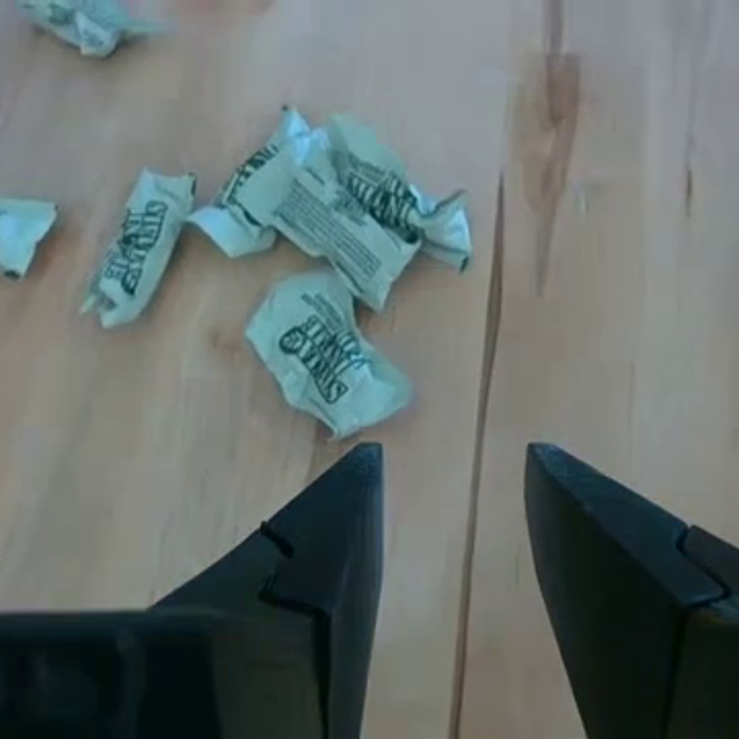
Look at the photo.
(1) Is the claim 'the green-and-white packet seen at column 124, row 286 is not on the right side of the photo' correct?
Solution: Yes.
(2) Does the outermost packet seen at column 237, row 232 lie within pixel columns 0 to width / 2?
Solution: Yes.
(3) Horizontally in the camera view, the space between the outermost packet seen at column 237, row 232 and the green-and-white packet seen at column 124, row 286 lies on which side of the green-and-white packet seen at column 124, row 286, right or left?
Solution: Right.
